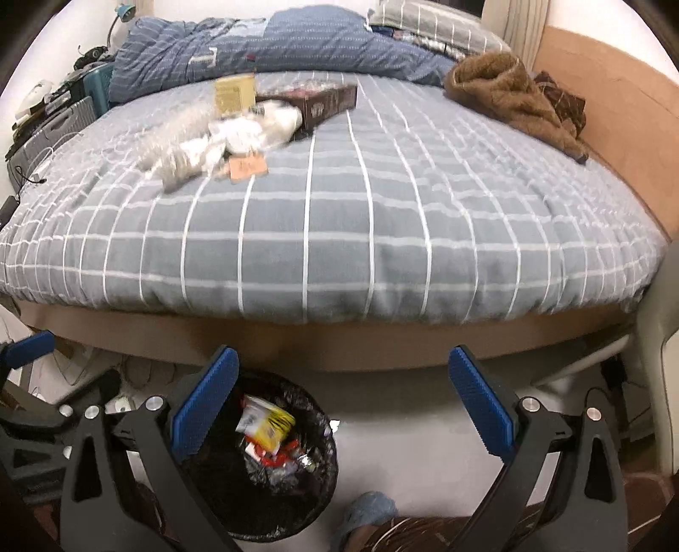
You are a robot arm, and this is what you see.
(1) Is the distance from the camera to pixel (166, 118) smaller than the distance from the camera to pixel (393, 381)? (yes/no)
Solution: yes
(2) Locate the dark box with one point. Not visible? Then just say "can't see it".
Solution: (322, 104)
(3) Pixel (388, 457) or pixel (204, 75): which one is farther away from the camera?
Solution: pixel (204, 75)
